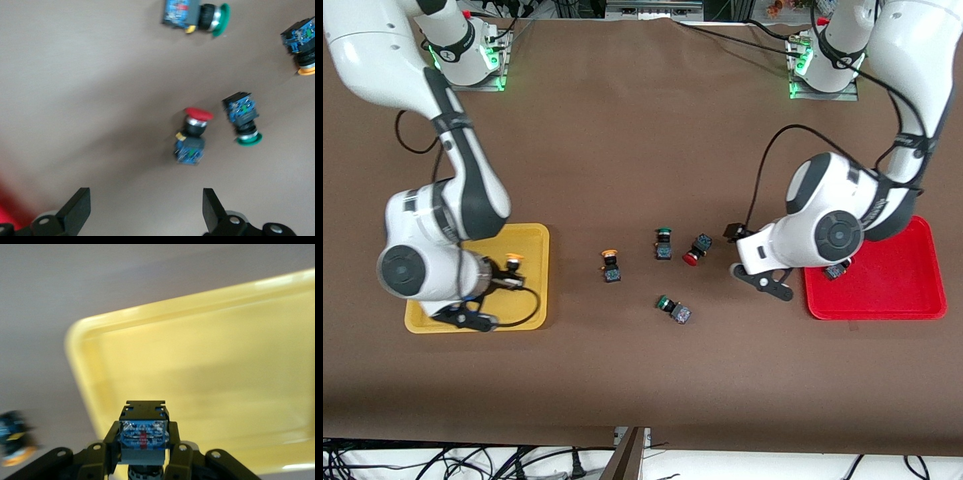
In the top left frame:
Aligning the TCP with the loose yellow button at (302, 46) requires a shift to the right.
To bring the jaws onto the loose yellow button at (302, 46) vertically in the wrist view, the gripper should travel 0.158 m up.
